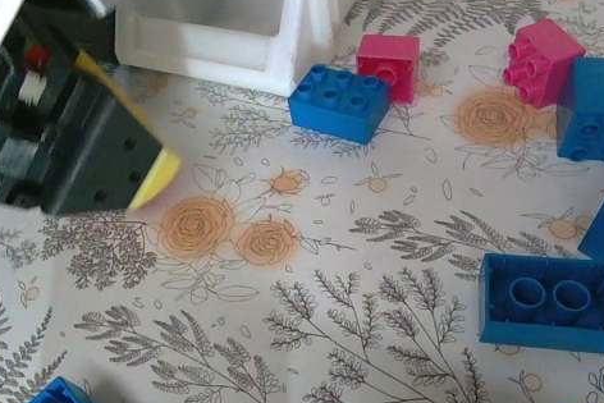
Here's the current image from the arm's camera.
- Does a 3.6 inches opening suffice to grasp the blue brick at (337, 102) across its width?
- yep
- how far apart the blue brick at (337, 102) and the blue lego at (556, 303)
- 5.9 inches
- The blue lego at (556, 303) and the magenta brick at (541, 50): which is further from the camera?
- the magenta brick
